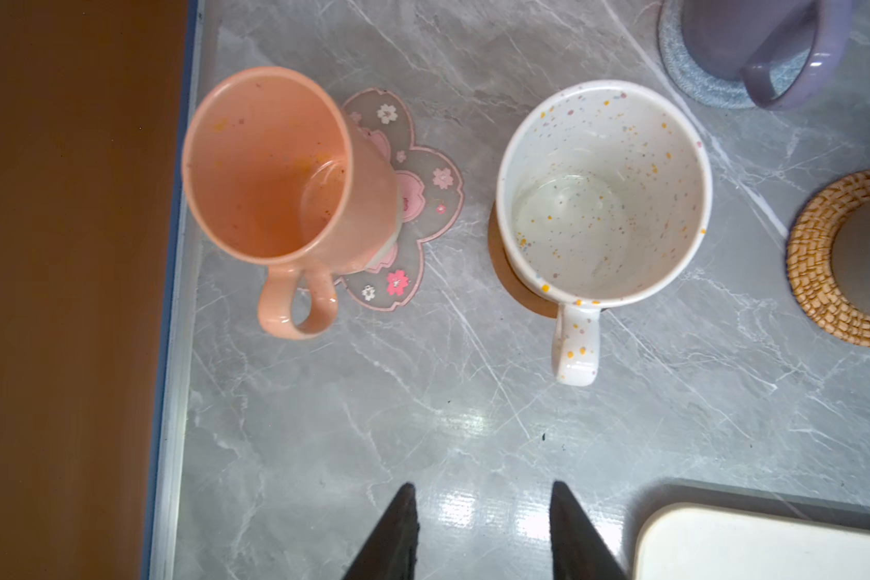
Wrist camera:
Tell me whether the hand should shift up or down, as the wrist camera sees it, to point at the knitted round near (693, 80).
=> Up.
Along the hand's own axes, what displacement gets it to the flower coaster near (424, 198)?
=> Left by 4.1 cm / up by 3.8 cm / forward by 20.3 cm.
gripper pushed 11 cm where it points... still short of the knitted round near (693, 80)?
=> Yes.
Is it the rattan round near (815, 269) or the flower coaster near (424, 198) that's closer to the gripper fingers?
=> The flower coaster.
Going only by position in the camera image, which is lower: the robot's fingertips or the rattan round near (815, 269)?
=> The robot's fingertips.
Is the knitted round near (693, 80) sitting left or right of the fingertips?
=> Right.
